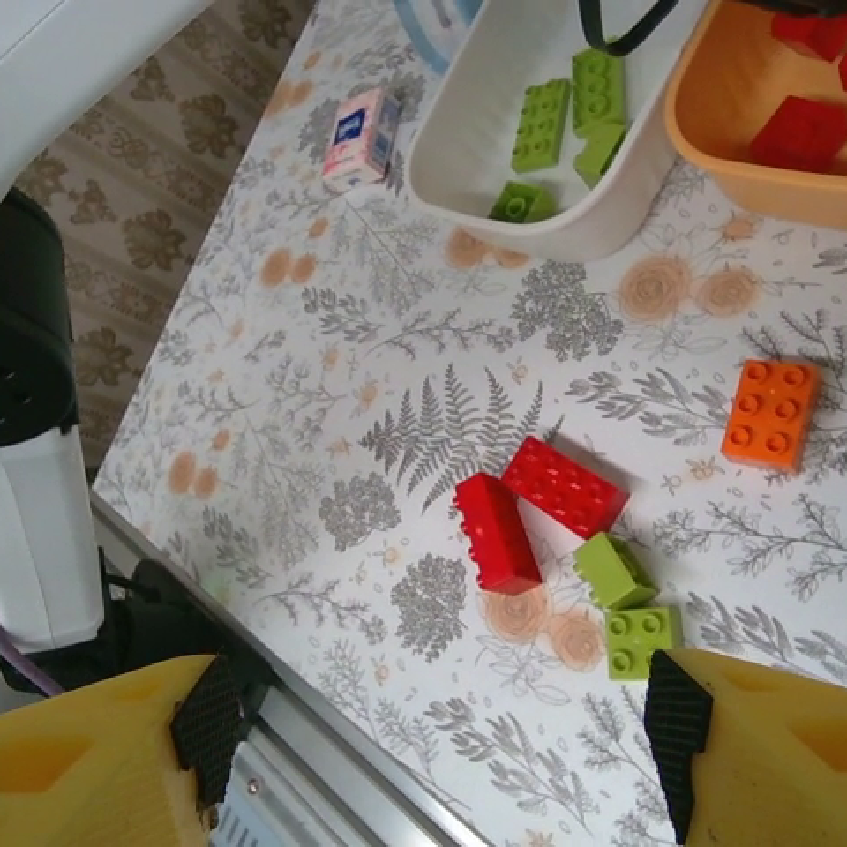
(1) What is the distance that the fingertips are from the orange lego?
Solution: 27.4 centimetres.
